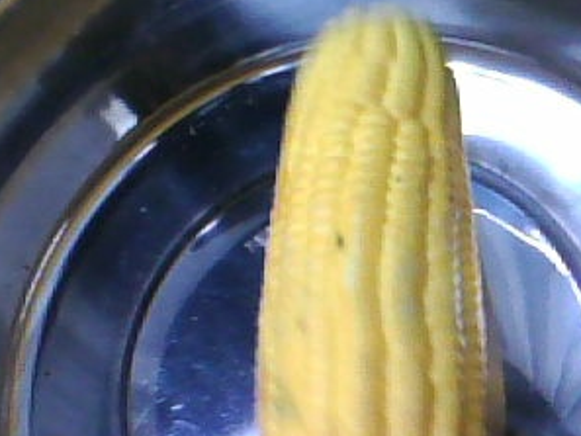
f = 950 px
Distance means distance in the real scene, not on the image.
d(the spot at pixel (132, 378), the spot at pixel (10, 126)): 7.3 centimetres
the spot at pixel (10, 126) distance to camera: 23.6 centimetres
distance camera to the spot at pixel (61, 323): 25.3 centimetres
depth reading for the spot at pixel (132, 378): 25.4 centimetres
